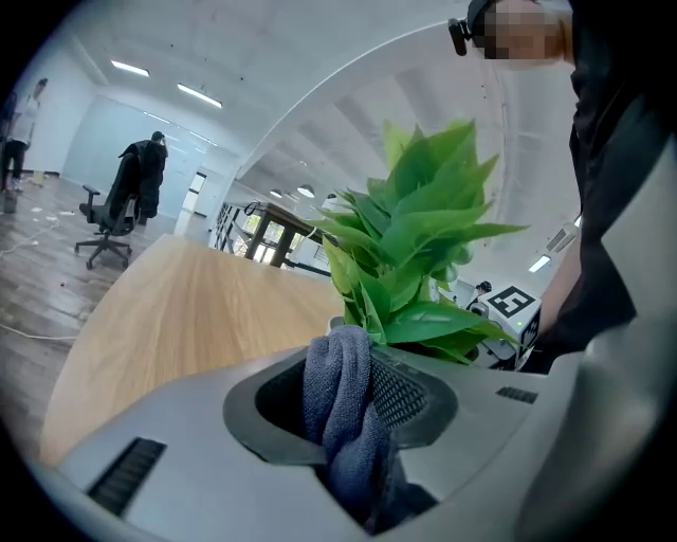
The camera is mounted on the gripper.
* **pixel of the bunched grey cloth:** 344,401
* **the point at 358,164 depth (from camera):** 407.1 centimetres
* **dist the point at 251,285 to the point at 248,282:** 1.9 centimetres
